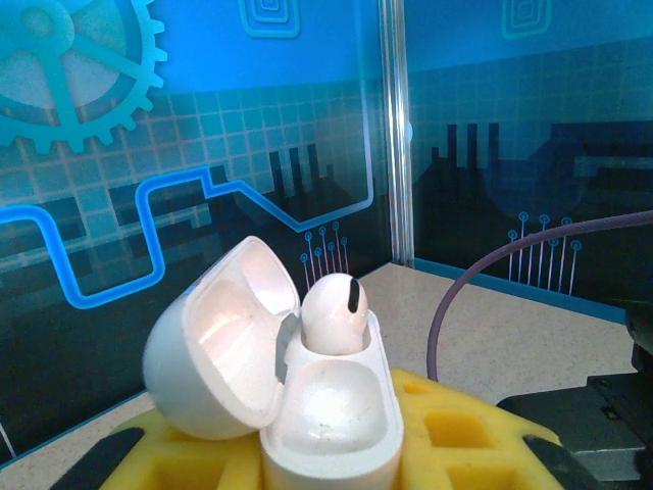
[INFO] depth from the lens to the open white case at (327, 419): 5.9 centimeters.
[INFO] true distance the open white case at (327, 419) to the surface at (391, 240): 90.6 centimeters.
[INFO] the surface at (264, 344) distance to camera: 6.6 centimeters.
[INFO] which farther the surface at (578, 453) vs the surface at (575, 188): The surface at (575, 188).
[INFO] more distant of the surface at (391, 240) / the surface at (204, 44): The surface at (391, 240).
